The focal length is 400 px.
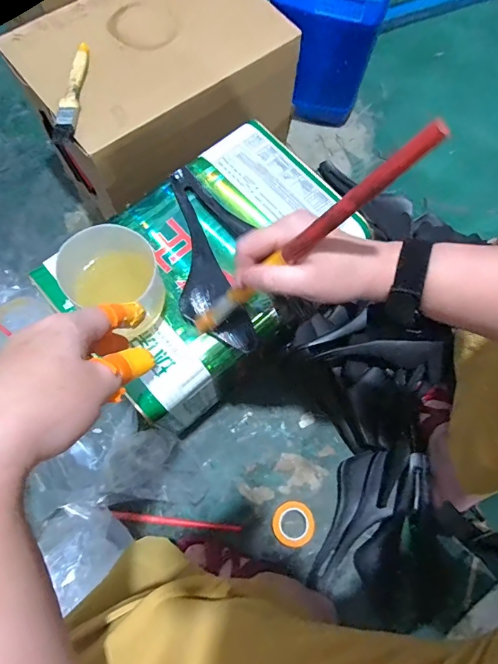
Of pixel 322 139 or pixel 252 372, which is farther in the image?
pixel 322 139

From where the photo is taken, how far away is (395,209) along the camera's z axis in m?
0.734

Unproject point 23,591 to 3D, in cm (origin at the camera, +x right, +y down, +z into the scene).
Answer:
(-9.1, 10.5, 16.2)

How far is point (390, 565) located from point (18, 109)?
1052 mm

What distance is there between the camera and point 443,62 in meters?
0.890

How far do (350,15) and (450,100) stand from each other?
356mm

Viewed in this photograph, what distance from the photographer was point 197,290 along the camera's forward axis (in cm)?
44.3

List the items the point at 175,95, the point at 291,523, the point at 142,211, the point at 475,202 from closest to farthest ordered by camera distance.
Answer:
1. the point at 142,211
2. the point at 175,95
3. the point at 291,523
4. the point at 475,202

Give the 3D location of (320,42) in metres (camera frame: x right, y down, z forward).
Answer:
(0.118, -0.479, 0.667)

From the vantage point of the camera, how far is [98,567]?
1.685 feet

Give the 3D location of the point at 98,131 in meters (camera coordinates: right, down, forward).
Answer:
(-0.187, -0.249, 0.500)

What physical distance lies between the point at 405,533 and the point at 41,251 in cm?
76.0

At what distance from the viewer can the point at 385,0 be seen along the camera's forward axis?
60.6cm

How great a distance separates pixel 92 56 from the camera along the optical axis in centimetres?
53.0

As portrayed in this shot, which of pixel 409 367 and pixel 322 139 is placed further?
pixel 322 139

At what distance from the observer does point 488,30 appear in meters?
0.929

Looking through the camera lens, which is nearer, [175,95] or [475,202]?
[175,95]

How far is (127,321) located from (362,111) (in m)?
0.782

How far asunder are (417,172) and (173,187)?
58.0 centimetres

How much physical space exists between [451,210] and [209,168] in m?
0.524

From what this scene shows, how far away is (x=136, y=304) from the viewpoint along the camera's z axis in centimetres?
29.9

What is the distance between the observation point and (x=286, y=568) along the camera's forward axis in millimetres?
579

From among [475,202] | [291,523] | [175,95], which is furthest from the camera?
[475,202]
